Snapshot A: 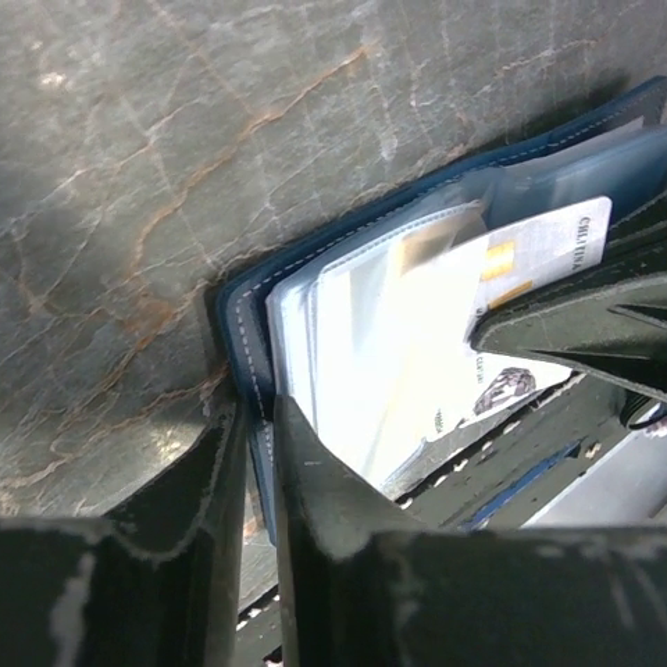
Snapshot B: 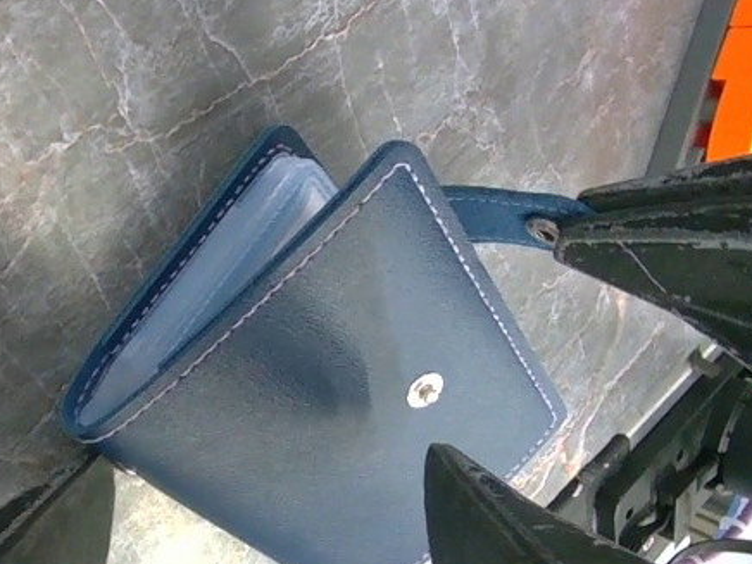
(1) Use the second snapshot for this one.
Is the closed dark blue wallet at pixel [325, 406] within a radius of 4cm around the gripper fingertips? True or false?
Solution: true
